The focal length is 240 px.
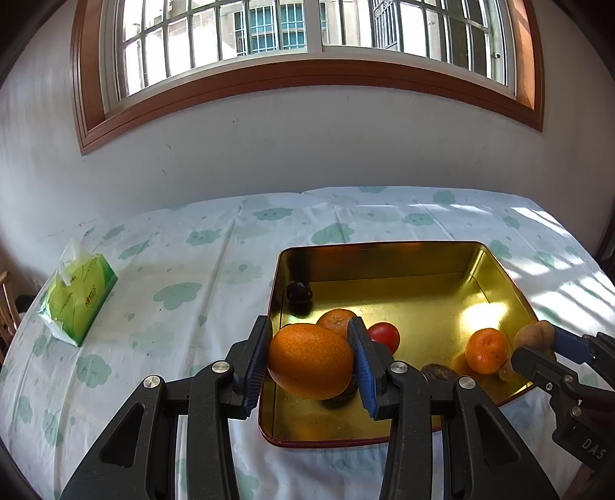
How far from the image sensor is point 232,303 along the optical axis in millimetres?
245

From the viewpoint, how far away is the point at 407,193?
0.434 meters

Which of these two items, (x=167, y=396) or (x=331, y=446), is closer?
(x=167, y=396)

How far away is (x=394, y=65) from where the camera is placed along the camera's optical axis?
38.1 cm

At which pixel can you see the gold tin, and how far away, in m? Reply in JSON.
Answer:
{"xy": [384, 262], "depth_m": 0.241}

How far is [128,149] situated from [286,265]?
2.098 ft

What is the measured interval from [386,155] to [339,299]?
0.452 m

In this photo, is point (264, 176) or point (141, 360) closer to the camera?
point (141, 360)

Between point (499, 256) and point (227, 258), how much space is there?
401 millimetres

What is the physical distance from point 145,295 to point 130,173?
0.507 metres

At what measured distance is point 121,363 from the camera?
17.6cm

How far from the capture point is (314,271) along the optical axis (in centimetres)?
24.6

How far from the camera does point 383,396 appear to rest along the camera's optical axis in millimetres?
67

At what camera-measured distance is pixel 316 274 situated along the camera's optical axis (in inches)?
9.80

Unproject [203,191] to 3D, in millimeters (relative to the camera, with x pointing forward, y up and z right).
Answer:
(575, 187, -285)

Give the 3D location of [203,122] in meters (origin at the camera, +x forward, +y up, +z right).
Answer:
(0.467, 0.338, -0.259)

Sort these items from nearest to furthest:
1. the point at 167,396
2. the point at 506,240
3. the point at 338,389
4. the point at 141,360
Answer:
1. the point at 167,396
2. the point at 338,389
3. the point at 141,360
4. the point at 506,240

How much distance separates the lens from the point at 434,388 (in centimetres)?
6.7
